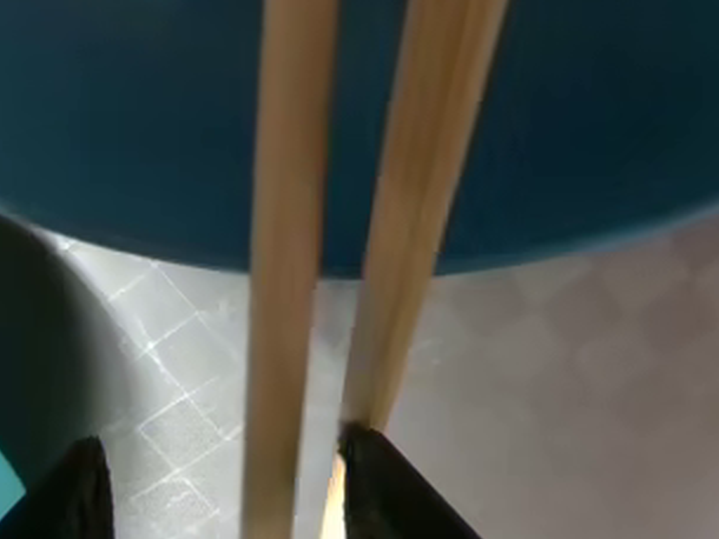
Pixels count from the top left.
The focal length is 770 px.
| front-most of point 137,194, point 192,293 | point 137,194 |
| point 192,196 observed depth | 9.7 centimeters |
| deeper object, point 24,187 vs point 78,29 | point 78,29 |
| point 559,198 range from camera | 9.8 centimeters |
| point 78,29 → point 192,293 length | 5.3 centimeters |
